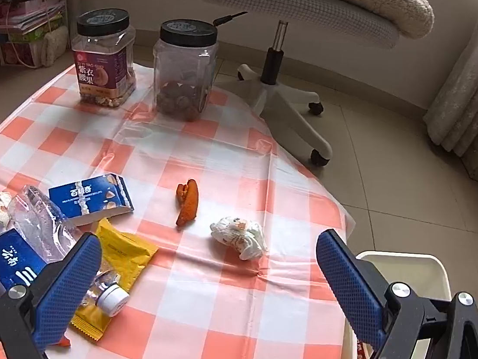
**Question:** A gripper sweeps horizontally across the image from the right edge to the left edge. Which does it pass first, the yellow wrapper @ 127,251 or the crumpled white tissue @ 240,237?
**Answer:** The crumpled white tissue

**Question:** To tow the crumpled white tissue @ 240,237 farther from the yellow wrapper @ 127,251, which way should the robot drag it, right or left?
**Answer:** Right

